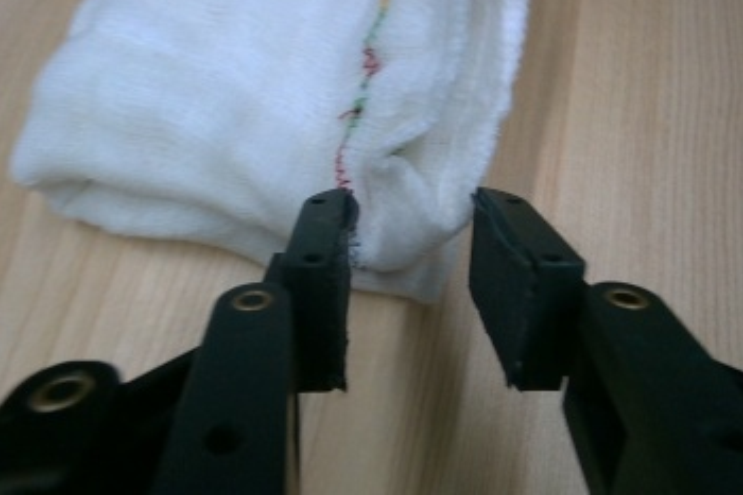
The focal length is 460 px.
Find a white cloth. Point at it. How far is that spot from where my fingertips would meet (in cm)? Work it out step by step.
Where the fingertips would meet: at (400, 220), depth: about 10.8 cm
White cloth: at (240, 96), depth: about 11.0 cm
Forward = object depth - fingertip depth = 11.0 - 10.8 = 0.2 cm
Right of the fingertips: about -3.8 cm
Down from the fingertips: about -3.0 cm
Straight-line distance = sqrt(forward^2 + right^2 + down^2) = sqrt(0.2^2 + (-3.8)^2 + (-3.0)^2) = 4.8 cm
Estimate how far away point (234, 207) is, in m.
0.107
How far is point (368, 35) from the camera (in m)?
0.108
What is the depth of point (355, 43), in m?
0.112
